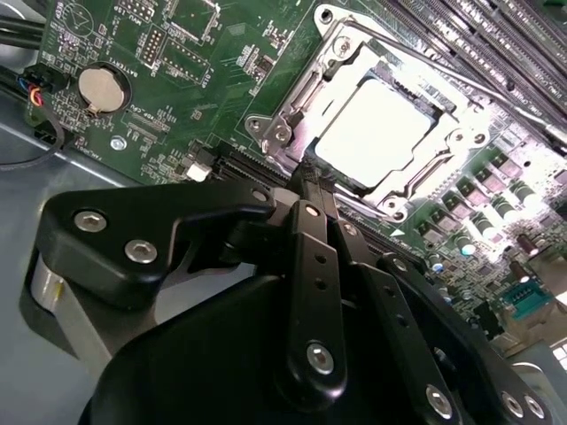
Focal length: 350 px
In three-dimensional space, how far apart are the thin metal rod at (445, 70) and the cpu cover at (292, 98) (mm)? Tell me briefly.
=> Around 67 mm, point to point.
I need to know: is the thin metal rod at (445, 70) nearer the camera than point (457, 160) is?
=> Yes
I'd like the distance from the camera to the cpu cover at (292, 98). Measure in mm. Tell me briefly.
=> Roughly 157 mm from the viewpoint.
